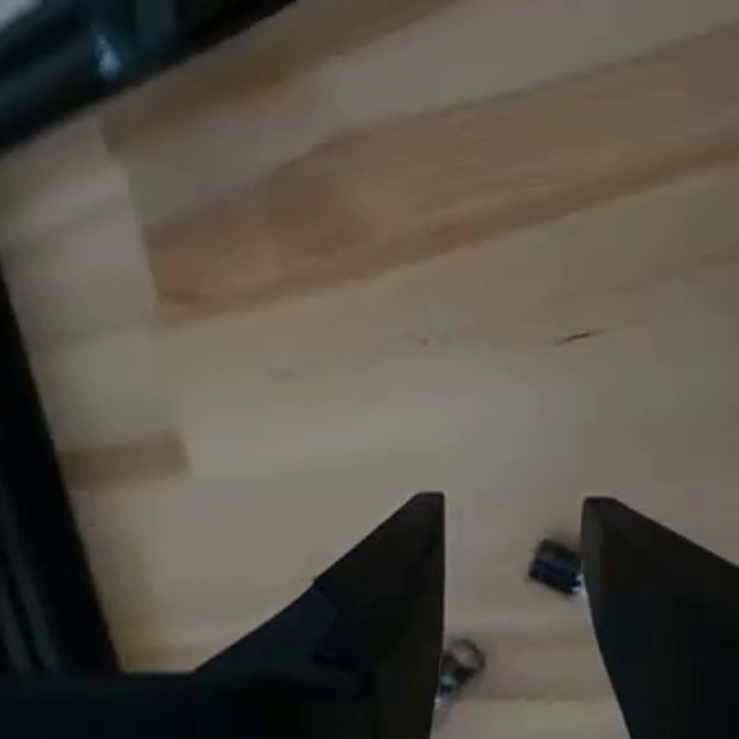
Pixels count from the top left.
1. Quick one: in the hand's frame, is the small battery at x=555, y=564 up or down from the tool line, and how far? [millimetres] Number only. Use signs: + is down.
39
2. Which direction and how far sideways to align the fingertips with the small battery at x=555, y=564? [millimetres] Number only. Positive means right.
16
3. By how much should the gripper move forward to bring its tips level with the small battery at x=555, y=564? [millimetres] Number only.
49
